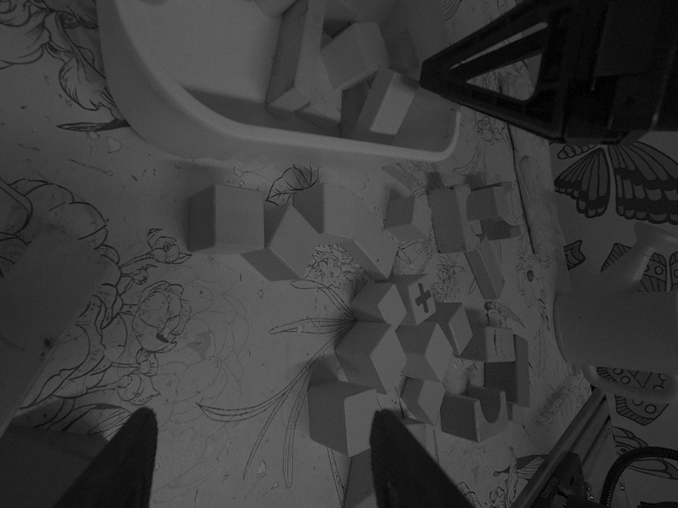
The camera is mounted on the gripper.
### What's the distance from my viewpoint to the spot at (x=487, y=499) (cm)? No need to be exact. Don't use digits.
thirty-eight centimetres

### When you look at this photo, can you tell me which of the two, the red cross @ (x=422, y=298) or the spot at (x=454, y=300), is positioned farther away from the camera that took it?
the spot at (x=454, y=300)

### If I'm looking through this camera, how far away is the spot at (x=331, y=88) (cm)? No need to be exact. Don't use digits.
twenty-five centimetres

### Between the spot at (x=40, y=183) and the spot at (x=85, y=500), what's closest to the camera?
the spot at (x=85, y=500)

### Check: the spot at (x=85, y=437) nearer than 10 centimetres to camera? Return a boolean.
false

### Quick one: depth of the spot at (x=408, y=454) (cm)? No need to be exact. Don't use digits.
eight centimetres

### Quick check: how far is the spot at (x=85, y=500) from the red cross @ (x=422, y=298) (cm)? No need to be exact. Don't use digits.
twenty-five centimetres

